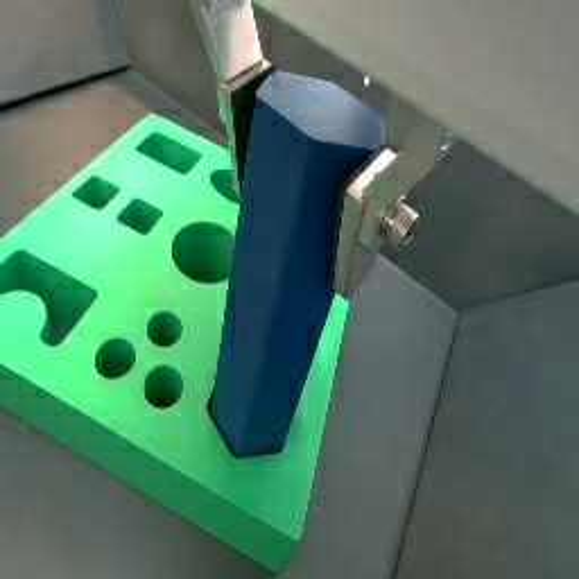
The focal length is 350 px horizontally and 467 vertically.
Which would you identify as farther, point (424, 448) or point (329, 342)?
point (424, 448)

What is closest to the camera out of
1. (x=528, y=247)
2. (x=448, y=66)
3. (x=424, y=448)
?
(x=448, y=66)

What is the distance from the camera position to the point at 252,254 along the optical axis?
0.141 metres

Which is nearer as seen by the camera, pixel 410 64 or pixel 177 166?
pixel 410 64

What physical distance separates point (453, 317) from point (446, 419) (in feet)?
0.378

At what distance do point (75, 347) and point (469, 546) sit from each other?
249 mm

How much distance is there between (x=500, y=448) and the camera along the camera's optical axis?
9.54 inches

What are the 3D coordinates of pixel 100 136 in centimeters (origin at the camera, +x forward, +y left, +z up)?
(39.4, 20.5, 12.9)

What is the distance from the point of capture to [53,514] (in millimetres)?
200

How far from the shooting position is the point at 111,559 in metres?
0.195

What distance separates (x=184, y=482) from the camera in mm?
187

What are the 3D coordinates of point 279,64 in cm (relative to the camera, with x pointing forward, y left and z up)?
(40.1, 0.4, 19.3)

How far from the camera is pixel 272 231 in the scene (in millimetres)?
130

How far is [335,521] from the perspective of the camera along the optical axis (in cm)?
23.5

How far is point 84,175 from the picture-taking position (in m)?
0.281

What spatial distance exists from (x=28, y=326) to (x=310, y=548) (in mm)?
198

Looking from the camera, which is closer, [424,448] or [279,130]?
[279,130]

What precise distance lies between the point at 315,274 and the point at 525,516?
177 mm

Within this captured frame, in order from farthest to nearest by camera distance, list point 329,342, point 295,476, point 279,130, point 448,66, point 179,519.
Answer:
point 329,342 → point 179,519 → point 295,476 → point 279,130 → point 448,66

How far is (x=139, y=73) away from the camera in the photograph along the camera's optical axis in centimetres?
48.7

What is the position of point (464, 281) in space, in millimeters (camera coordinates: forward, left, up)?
(367, -190, 6)

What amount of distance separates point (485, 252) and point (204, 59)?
1.196 ft

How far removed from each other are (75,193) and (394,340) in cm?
29.0
